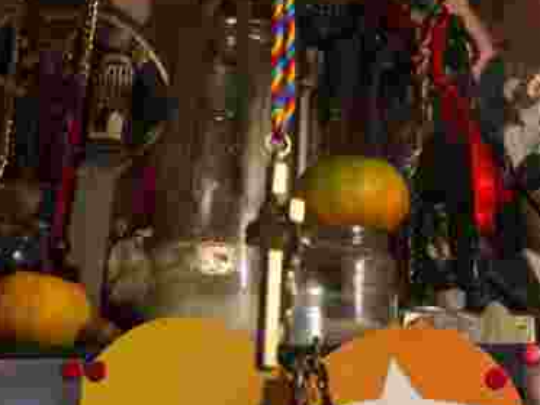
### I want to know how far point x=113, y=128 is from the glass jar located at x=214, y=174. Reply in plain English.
roughly 141 millimetres

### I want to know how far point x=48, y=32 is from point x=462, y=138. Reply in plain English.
roughly 326 millimetres

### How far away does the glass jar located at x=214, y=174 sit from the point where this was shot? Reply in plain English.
Approximately 1034 millimetres.

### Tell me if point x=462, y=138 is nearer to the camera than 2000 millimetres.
yes

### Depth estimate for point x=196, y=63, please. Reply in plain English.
Roughly 1078 millimetres.

